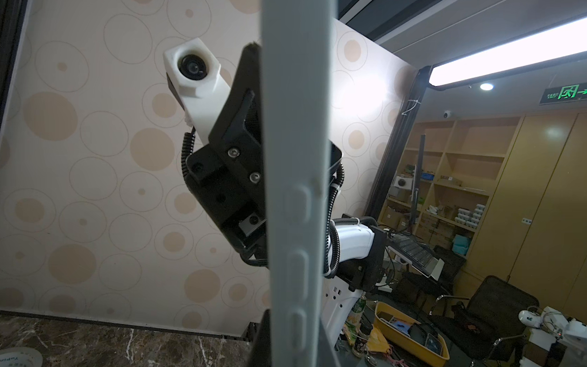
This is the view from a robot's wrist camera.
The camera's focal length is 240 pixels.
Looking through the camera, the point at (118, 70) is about 569 mm away.
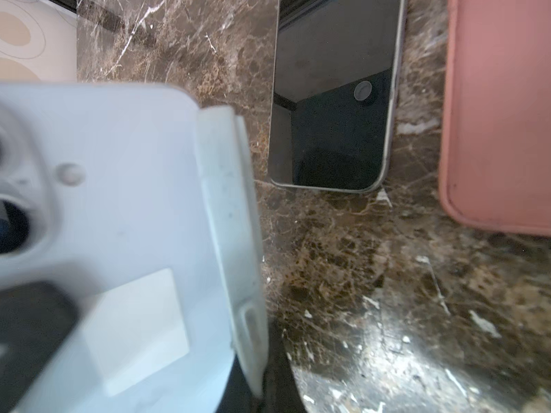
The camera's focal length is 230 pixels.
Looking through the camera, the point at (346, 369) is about 129 mm away.
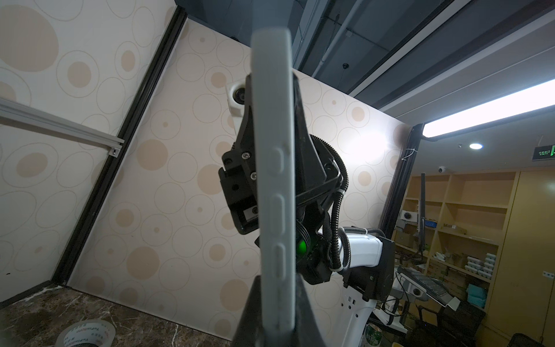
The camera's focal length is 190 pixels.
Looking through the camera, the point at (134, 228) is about 674 mm away.
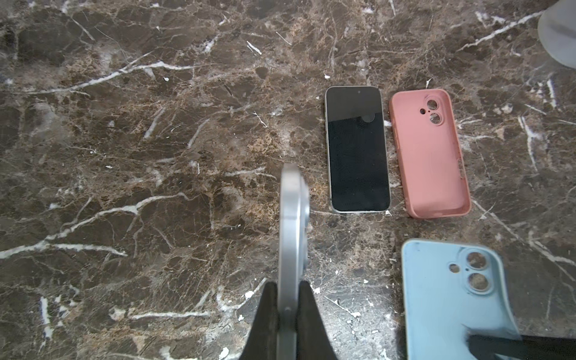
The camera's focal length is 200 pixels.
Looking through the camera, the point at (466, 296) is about 205 mm away.
